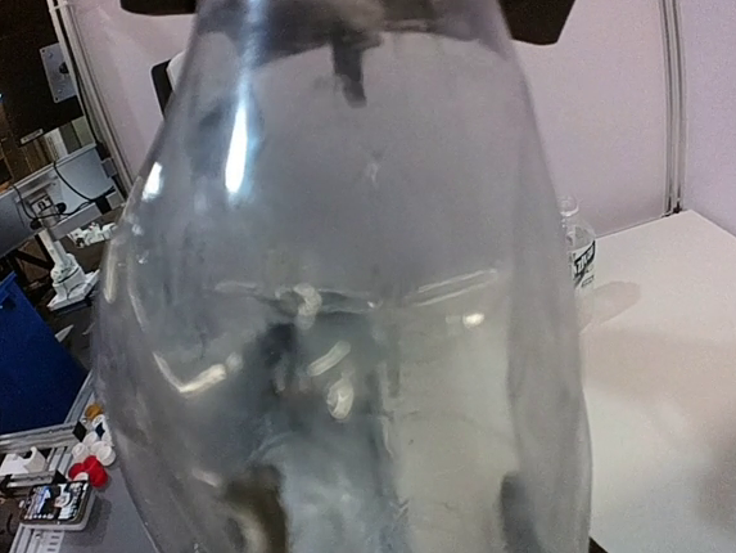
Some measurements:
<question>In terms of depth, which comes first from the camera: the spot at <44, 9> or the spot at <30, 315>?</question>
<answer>The spot at <44, 9> is nearer.</answer>
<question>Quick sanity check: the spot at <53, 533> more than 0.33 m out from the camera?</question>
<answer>Yes.</answer>
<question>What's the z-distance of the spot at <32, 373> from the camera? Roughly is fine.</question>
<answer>I'd estimate 0.91 m.</answer>
